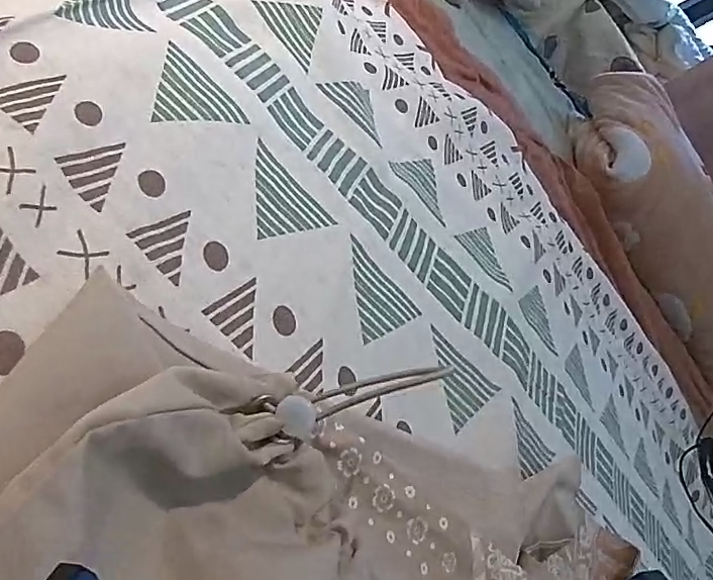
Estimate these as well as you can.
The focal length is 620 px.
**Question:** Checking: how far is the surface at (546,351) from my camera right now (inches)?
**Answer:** 20.5

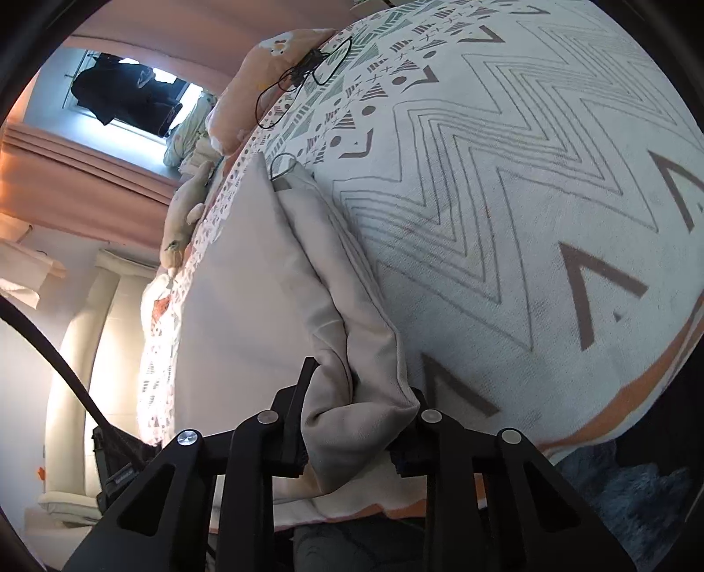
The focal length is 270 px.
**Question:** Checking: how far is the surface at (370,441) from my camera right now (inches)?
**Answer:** 3.1

